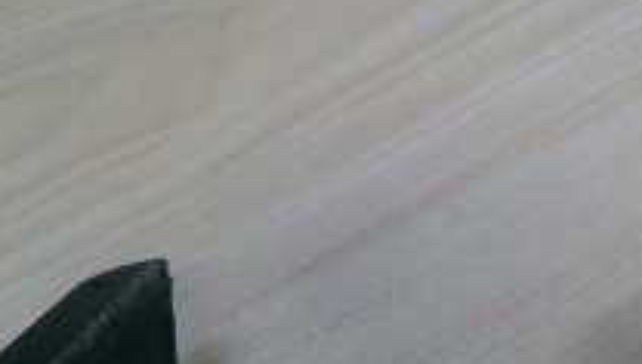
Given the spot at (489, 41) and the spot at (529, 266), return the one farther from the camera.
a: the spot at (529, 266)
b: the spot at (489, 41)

b

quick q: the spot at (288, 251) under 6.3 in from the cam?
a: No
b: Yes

b

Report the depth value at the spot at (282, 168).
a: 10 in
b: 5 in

b

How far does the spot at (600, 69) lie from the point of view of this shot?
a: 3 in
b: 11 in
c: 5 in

c

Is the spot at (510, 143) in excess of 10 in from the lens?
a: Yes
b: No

b

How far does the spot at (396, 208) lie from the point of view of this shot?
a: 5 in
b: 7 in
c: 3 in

a

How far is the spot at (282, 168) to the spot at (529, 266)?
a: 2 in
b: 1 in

a

